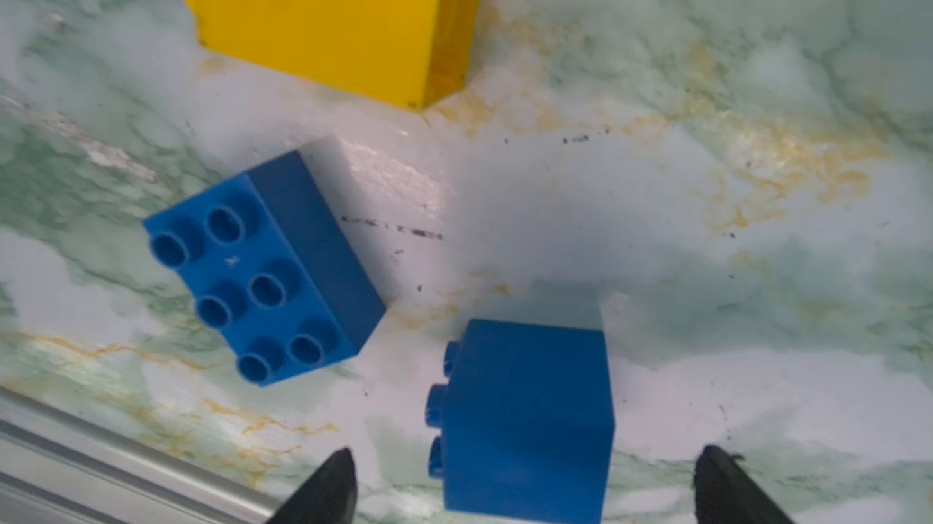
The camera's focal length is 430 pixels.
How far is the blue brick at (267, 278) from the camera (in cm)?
9.5
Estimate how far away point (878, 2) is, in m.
0.087
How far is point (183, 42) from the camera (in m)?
0.103
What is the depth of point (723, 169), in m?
0.102
